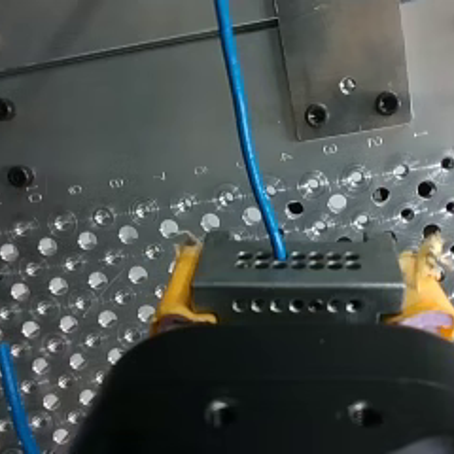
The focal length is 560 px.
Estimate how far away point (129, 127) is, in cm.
25.8
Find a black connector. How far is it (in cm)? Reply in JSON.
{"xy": [290, 267], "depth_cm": 11.8}
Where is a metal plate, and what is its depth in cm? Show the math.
Pixel: (341, 65)
Edge pixels: (286, 70), (403, 59)
Size in pixels = sqrt((403 - 286)^2 + (70 - 59)^2) = 118 px
Actual size ≈ 5.0 cm
Depth = focal length * actual size / size in pixels = 560 * 5.0 / 118 = 23.7 cm
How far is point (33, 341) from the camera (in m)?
0.286
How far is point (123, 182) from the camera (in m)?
0.264
